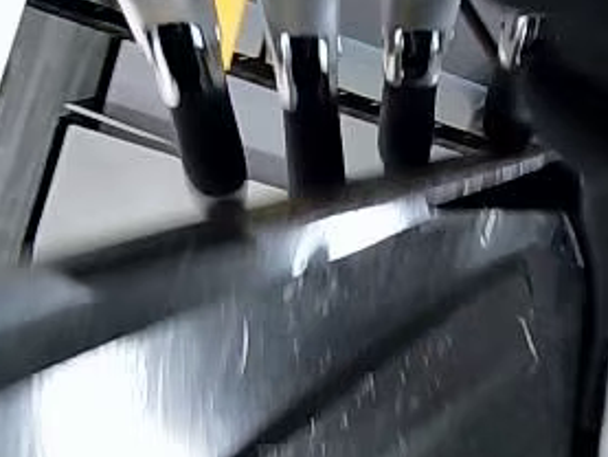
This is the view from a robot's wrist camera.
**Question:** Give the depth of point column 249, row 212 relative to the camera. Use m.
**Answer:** ~0.099m

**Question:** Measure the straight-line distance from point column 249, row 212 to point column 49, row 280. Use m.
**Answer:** ~0.028m

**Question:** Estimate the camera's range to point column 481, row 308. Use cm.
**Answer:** ~15.8cm

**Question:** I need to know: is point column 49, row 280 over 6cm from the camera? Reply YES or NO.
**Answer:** YES

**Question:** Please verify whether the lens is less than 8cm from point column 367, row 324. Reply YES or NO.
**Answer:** NO

